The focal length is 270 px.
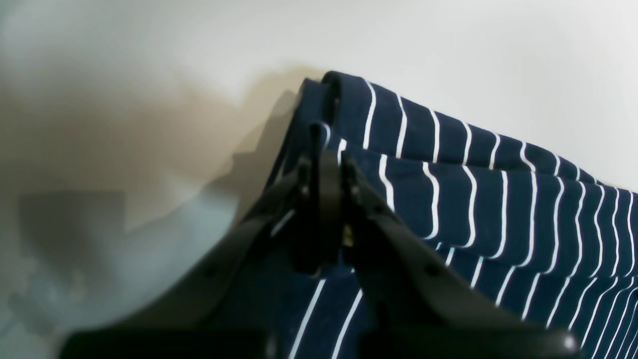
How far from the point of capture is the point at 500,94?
7.71 inches

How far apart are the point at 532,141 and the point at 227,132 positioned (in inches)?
8.57

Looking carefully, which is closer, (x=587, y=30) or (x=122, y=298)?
(x=122, y=298)

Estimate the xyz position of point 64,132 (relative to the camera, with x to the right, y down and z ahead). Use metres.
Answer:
(-0.140, -0.027, 0.143)

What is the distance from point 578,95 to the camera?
0.21m

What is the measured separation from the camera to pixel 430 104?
18.5 cm

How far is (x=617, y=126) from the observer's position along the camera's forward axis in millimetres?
219

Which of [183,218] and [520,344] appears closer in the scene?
[520,344]

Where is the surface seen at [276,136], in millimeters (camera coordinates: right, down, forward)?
(-29, -28, 164)

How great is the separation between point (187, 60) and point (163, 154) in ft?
0.18

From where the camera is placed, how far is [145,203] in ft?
0.49

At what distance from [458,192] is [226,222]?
0.453ft

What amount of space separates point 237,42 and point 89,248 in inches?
5.59

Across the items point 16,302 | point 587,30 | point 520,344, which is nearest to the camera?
point 520,344

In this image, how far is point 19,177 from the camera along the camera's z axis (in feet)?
0.46

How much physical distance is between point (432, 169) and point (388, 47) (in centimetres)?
8.7

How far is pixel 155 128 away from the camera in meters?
0.15

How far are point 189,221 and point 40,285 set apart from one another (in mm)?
82

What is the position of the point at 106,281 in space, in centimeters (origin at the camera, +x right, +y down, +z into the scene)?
(-11.9, 5.5, 14.7)

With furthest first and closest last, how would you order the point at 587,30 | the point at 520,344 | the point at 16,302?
1. the point at 587,30
2. the point at 16,302
3. the point at 520,344

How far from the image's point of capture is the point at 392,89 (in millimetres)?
179

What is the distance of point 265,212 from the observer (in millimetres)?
85
